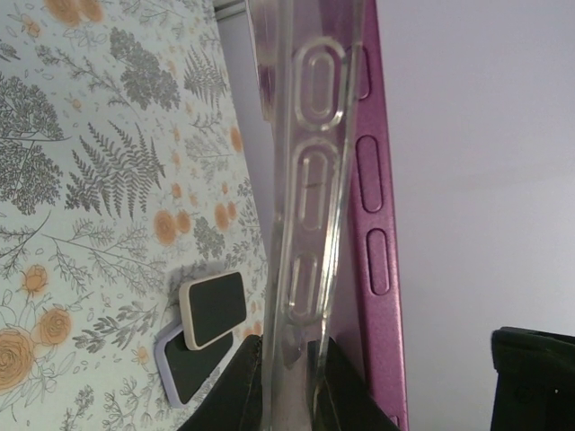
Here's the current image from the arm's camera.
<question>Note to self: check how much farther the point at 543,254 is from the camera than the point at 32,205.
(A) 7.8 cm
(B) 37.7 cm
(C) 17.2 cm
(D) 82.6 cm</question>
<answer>B</answer>
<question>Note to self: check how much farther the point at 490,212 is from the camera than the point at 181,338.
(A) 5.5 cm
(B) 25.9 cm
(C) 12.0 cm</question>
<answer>B</answer>
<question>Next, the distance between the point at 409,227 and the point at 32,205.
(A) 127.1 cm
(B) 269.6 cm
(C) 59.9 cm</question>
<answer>C</answer>
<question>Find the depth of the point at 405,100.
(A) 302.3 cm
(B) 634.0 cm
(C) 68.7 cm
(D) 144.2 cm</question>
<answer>C</answer>
